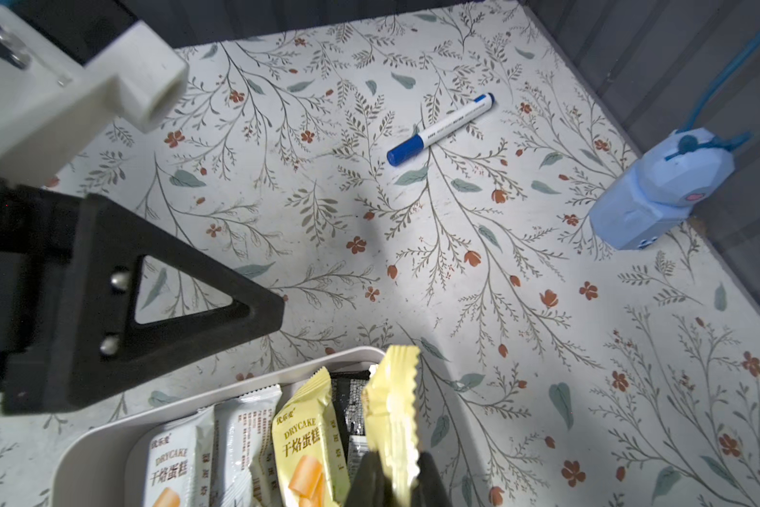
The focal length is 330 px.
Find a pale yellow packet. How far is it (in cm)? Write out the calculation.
Position in the image: (307, 440)
Opposite edges: (275, 457), (342, 449)
Span in pixels = √((342 - 275)² + (457 - 449)²) = 67 px
Physical span ≈ 4.3 cm
Distance from the camera = focal length × physical span / span in pixels = 330 × 4.3 / 67 = 21.2 cm
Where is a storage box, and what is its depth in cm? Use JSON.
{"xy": [88, 488], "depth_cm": 17.8}
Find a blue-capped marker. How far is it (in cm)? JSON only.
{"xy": [432, 134], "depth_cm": 34.1}
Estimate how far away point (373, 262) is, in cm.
29.3
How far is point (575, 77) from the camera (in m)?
0.42
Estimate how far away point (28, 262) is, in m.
0.10
